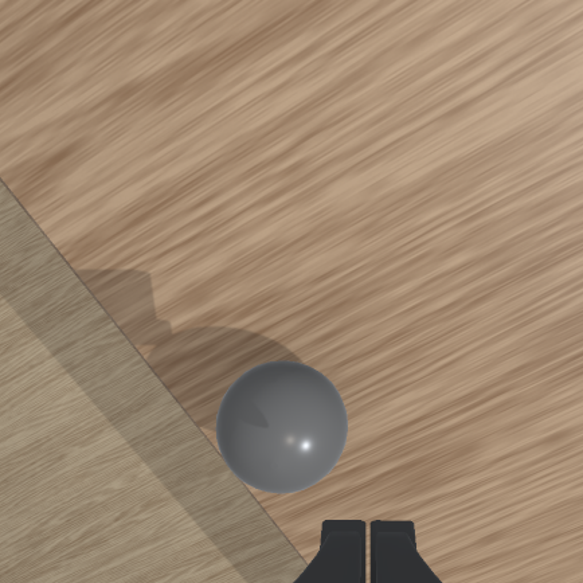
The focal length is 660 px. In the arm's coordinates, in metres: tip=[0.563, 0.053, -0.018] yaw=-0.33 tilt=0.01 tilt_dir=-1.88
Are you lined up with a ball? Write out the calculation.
Ball: pixel (281, 426)
Spot straight below the gripper: (367, 374)
Gap right in the picture ≈ -0.023 m
Gap up in the picture ≈ 0.004 m
Picture right, in the arm's axes = (cos(yaw), sin(yaw)) = (cos(-0.33), sin(-0.33)) = (0.946, -0.324)
Picture up, in the arm's axes = (-sin(yaw), cos(yaw)) = (0.324, 0.946)
Move = gap right * picture right + gap up * picture up = -0.023 * (0.946, -0.324) + 0.004 * (0.324, 0.946) = (-0.020, 0.011) m
New position = tip + move = (0.563, 0.053) + (-0.020, 0.011) = (0.543, 0.064) m
Distance to move = sqrt((-0.020)^2 + 0.011^2) = 0.023 m
Lined up (within 0.02 m)? 0.023 >= 0.02, so no
